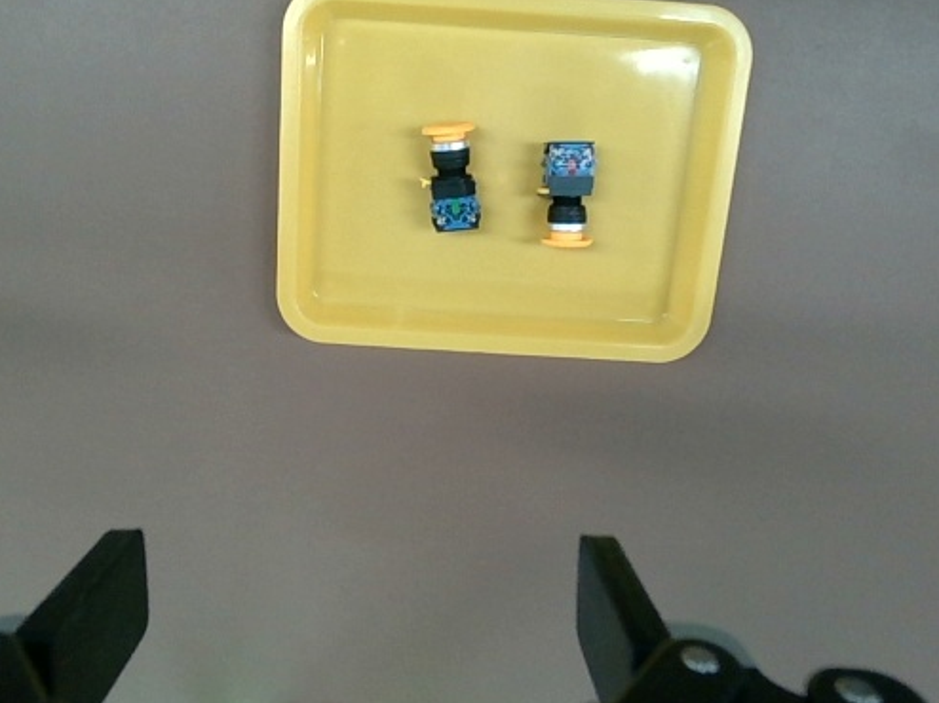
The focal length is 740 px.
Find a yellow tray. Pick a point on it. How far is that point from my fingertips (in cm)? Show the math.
Where the fingertips would meet: at (368, 551), depth ≈ 16.4 cm
Yellow tray: at (643, 76), depth ≈ 54.9 cm
Forward = object depth - fingertip depth = 54.9 - 16.4 = 38.5 cm
Right of the fingertips ≈ 18.0 cm
Down from the fingertips ≈ -21.5 cm
Distance = √(forward² + right² + down²) = √(38.5² + 18.0² + (-21.5)²) = 47.6 cm
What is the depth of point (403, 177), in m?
0.56
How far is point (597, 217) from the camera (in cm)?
57.4
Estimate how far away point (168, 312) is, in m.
0.59
